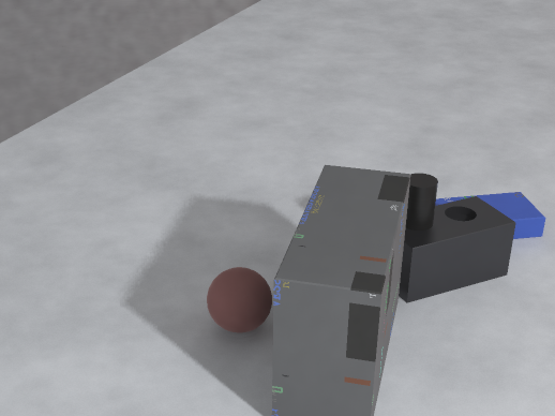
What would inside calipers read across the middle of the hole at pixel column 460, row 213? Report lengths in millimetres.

22 mm

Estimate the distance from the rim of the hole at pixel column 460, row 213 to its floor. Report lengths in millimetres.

6 mm

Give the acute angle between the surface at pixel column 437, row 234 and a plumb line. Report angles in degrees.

90°

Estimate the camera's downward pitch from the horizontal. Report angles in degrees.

28°

